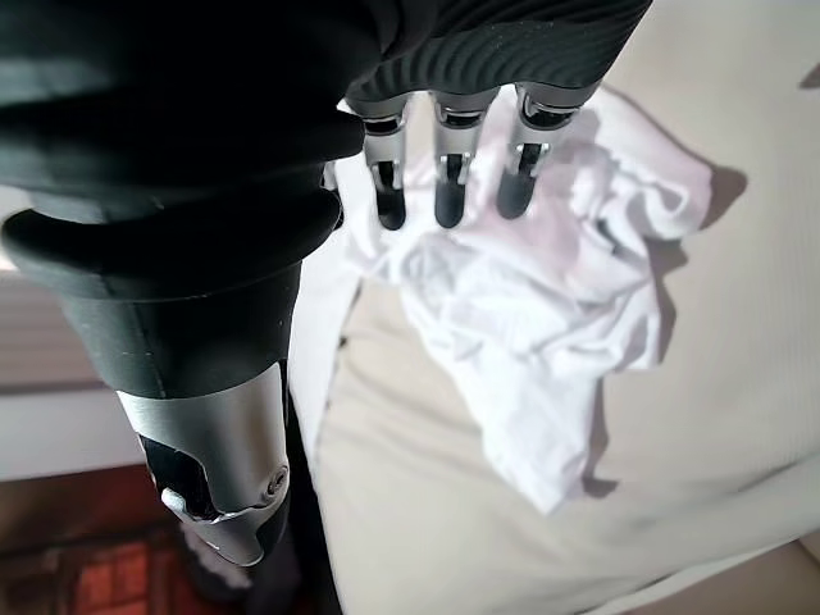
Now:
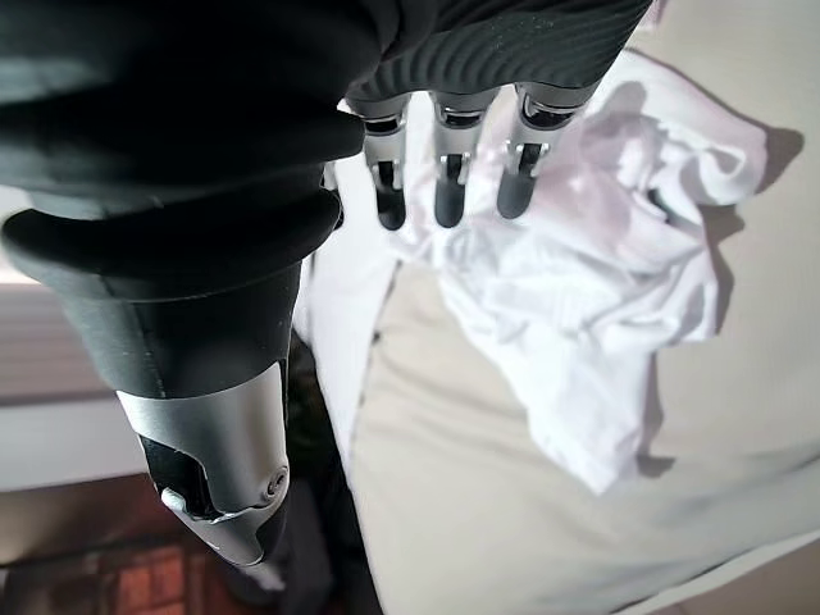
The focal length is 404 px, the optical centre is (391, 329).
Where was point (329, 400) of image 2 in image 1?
[297, 402]
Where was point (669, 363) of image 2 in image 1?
[614, 389]
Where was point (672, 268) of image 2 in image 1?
[617, 299]
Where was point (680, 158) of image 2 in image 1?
[629, 191]
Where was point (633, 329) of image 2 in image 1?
[580, 355]
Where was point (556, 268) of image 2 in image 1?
[509, 292]
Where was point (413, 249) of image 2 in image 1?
[370, 264]
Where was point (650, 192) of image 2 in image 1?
[599, 223]
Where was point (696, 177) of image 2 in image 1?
[642, 211]
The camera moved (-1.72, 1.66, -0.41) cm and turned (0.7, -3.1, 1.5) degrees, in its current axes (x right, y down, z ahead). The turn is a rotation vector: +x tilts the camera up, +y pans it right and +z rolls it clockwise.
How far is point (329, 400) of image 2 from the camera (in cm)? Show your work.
In image 1: (297, 402)
Lens distortion: small
With the camera's turn undone = (297, 402) rotated by (-0.7, 3.1, -1.5) degrees = (322, 408)
Disparity in y = 408 − 400 = 8 px, too small to triangulate
Depth by eye ≈ 98.1 cm
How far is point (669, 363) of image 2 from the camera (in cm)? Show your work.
In image 1: (614, 389)
Lens distortion: small
With the camera's turn undone = (614, 389) rotated by (-0.7, 3.1, -1.5) degrees = (646, 390)
Disparity in y = 390 − 363 = 27 px
Pixels from centre = 390 − 329 = 61 px
Depth = (focal length × move down − pixels from centre × move ahead) ÷ disparity = (404 × 1.66 − 61 × (-0.41)) ÷ 27 = (670.64 − (-25.01)) ÷ 27 = 695.65 ÷ 27 = 25.8 cm
